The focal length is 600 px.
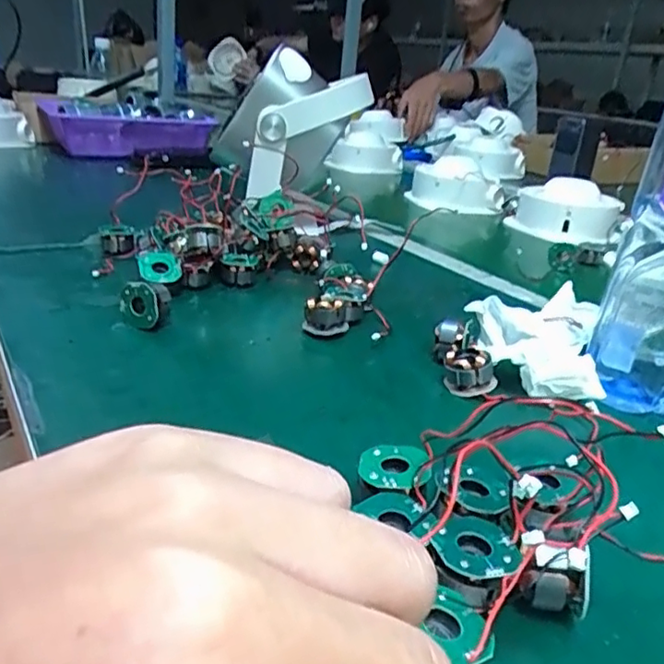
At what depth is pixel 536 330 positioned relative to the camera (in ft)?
1.251

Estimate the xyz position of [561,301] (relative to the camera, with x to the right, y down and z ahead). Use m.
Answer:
(0.177, -0.024, 0.463)

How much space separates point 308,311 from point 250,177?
9.49 inches

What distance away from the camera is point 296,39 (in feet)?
6.884

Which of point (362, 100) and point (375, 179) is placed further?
point (375, 179)

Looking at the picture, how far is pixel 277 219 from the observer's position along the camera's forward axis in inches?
20.42

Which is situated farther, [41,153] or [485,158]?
[485,158]

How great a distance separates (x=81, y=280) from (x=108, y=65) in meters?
0.945

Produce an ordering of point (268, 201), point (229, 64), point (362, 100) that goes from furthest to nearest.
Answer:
point (229, 64) > point (362, 100) > point (268, 201)

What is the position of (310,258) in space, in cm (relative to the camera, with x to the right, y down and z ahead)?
(-1.9, -6.6, 53.5)

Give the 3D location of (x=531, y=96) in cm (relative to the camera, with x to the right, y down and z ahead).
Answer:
(56.2, -66.3, 168.5)

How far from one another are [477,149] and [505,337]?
0.844 m

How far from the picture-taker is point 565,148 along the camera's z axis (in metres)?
0.946

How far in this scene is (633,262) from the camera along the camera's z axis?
1.129 ft

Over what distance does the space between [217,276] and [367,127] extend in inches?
36.79

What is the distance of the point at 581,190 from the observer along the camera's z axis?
2.552 feet

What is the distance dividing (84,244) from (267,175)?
189 mm

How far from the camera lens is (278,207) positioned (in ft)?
1.721

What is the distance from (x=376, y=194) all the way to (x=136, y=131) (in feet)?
1.479

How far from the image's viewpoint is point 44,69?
1.849 m

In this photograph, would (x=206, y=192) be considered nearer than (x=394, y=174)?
Yes

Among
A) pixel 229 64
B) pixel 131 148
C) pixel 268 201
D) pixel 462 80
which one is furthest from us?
pixel 229 64

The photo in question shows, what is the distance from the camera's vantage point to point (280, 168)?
23.56 inches
